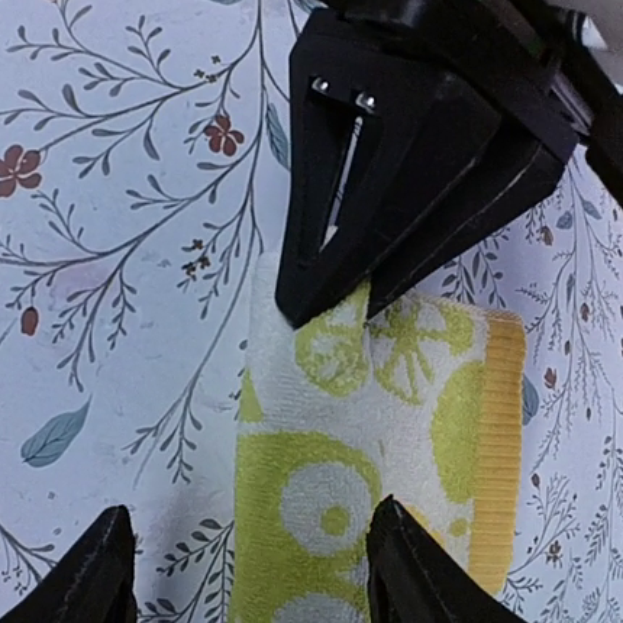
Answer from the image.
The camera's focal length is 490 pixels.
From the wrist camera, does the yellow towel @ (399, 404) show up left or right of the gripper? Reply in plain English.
From what I can see, right.
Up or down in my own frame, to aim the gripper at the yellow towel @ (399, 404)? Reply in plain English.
Shift down.
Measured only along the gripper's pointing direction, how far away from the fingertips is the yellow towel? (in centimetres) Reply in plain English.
Something like 6.4 cm.
